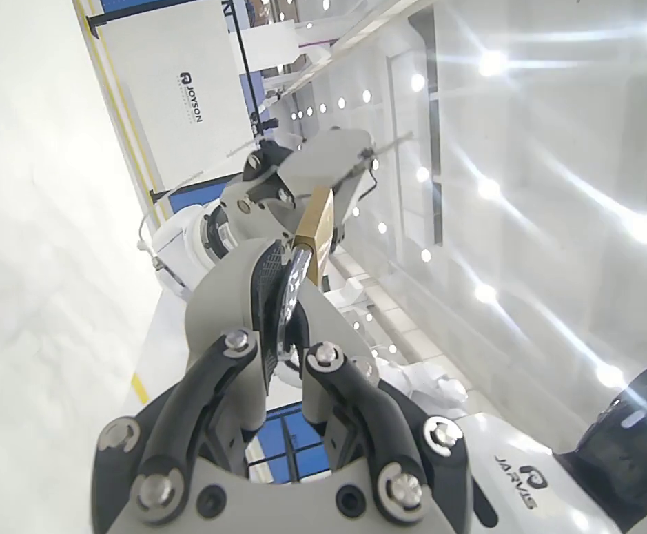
Prompt: Is it point (479, 167) or point (446, 282) that's closer to the camera?
Response: point (479, 167)

Prompt: Tell me the distance from the viewpoint to point (562, 125). No need to be exact. Spell it out.
Response: six hundred sixty centimetres

Prompt: What's the z-distance of point (571, 31) from the camera? No need to be exact. Spell it out.
Response: five hundred eighty-five centimetres

Prompt: What's the range from the camera to point (121, 87)? No need to be exact. Spell it out.
Response: two hundred fifty-two centimetres

Prompt: How far does point (626, 299) lie from the point of view of this shot? No need to be exact. Spell it out.
Response: six hundred fifty-nine centimetres

Prompt: So how far away from us is point (138, 248) in this picture? No need to be exact. Spell it out.
Response: fifty-nine centimetres

